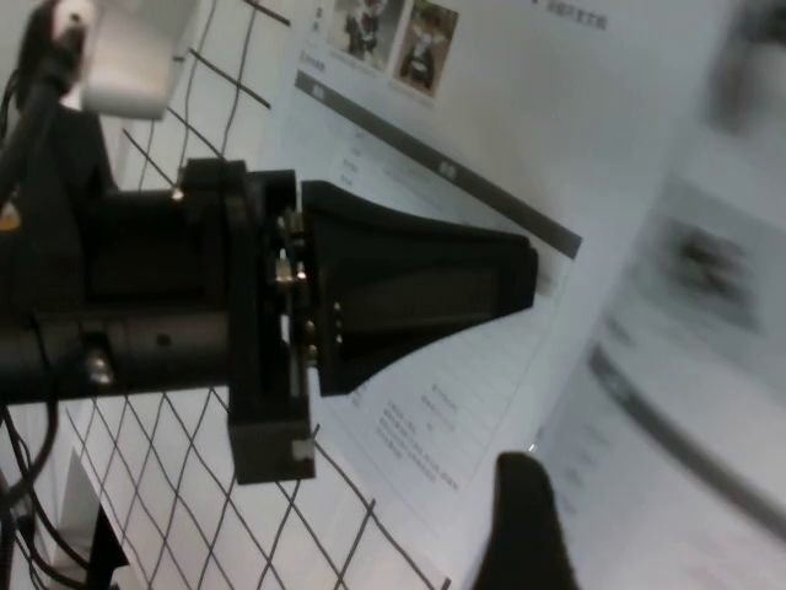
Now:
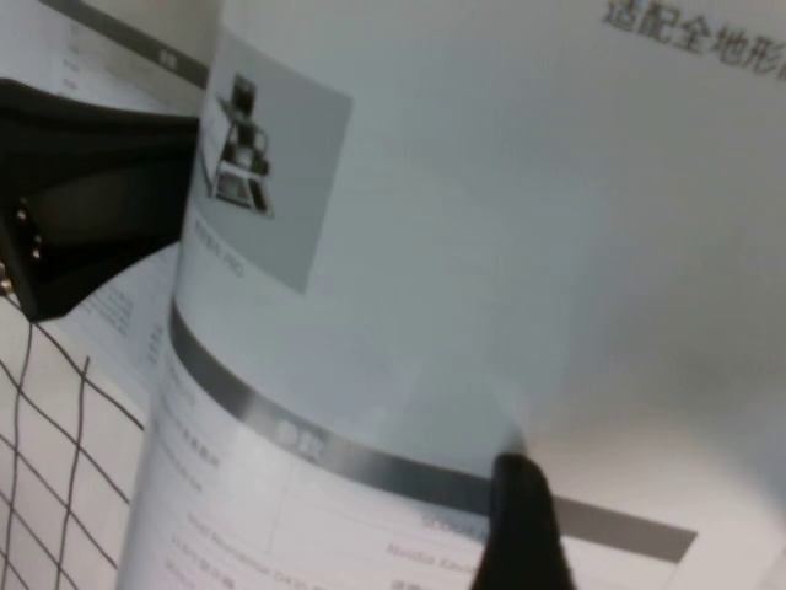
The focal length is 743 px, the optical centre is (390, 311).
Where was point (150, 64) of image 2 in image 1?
[429, 172]
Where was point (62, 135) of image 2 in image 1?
[371, 235]
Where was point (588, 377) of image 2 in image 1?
out of view
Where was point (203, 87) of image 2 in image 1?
[482, 199]
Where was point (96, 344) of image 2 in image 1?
[327, 414]
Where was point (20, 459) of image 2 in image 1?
[228, 507]
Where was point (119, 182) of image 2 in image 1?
[408, 279]
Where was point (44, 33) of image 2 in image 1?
[329, 135]
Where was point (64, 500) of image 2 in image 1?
[265, 555]
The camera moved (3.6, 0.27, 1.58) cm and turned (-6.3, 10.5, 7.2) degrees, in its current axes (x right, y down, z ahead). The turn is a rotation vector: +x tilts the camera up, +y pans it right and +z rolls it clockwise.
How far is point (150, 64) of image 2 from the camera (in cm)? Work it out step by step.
Same point in image 1: (429, 172)
Lens distortion: small
Without the rotation = (429, 172) rotated by (6.3, -10.5, -7.2) degrees = (268, 88)
Shift in x = 268 - 150 = 118 px
Pixels from centre = 268 - 390 = -122 px
Depth = (focal length * move right - pixels from centre * move ahead) / shift = (743 * 3.6 - (-122) * 1.58) / 118 = (2674.8 - (-192.76)) / 118 = 2867.56 / 118 = 24.3 cm
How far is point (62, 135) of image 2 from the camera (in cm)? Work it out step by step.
Same point in image 1: (371, 235)
Lens distortion: small
Without the rotation = (371, 235) rotated by (6.3, -10.5, -7.2) degrees = (216, 160)
Shift in x = 216 - 62 = 154 px
Pixels from centre = 216 - 390 = -174 px
Depth = (focal length * move right - pixels from centre * move ahead) / shift = (743 * 3.6 - (-174) * 1.58) / 154 = (2674.8 - (-274.92)) / 154 = 2949.72 / 154 = 19.2 cm
